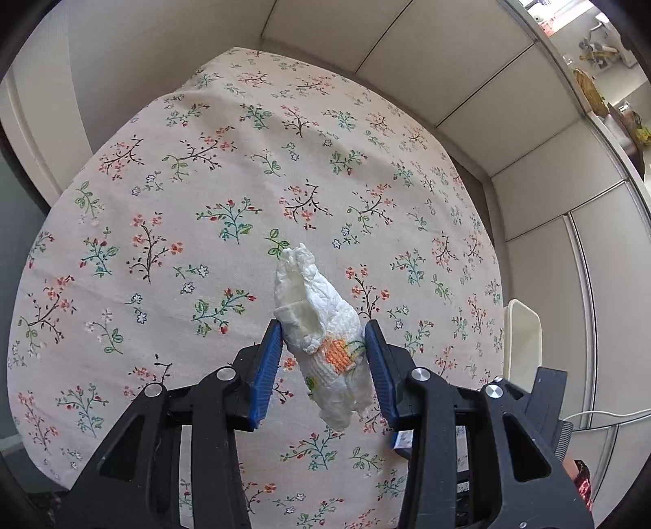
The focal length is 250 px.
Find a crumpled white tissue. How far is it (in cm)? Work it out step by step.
Location: (309, 285)
Endpoints: (289, 351), (358, 319)
Apparent size = √((358 - 289)² + (351 - 319)²) = 76 px
Physical size ≈ 3.6 cm
Distance from the camera = focal length · physical size / apparent size = 250 · 3.6 / 76 = 11.8 cm
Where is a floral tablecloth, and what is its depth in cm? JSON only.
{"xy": [203, 183], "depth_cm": 20.6}
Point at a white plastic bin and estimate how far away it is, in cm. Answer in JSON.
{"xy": [522, 342], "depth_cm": 47.2}
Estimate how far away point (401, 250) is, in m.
0.285
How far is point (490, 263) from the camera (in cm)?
37.6
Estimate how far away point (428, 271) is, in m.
0.294
